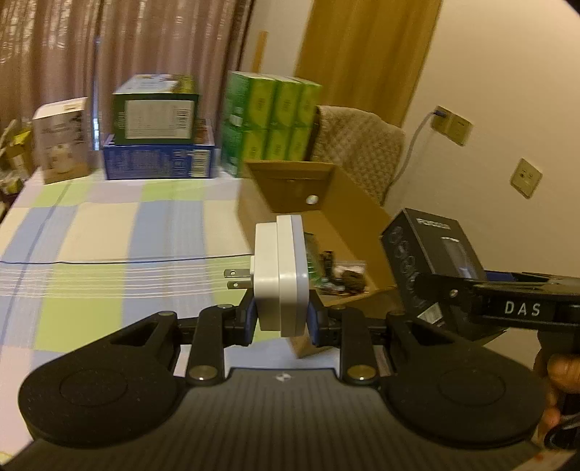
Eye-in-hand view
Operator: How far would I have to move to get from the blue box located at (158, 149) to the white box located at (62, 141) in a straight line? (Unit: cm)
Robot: Roughly 25.5 centimetres in a straight line.
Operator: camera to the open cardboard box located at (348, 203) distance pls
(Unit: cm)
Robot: Looks like 54.9 centimetres.
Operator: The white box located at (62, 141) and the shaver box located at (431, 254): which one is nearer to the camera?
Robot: Going with the shaver box.
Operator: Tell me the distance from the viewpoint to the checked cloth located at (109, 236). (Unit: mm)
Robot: Its depth is about 434 millimetres.
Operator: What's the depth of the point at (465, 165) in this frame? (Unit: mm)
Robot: Approximately 727 millimetres.
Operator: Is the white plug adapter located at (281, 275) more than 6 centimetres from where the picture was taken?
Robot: yes
